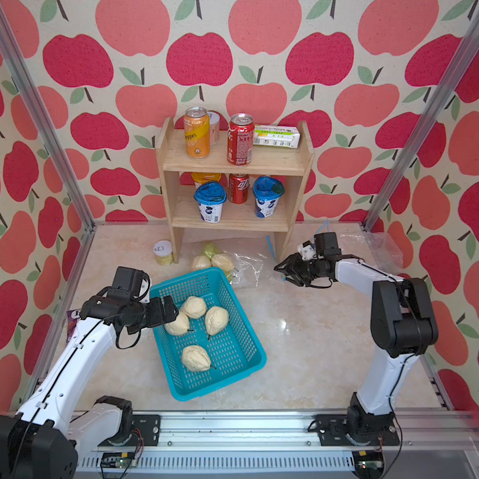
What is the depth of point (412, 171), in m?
1.000
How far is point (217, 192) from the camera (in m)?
0.889
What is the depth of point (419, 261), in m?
0.960
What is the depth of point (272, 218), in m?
0.957
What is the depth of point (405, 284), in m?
0.565
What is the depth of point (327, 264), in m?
0.764
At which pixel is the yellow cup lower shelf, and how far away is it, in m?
(198, 179), 0.932 m
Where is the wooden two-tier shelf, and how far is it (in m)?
(240, 218), 0.955 m
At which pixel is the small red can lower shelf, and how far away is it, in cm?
(238, 185), 92.2 cm
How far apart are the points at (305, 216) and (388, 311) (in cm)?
77.1
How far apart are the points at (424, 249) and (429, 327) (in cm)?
54.3
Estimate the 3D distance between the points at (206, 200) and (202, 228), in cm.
10.6
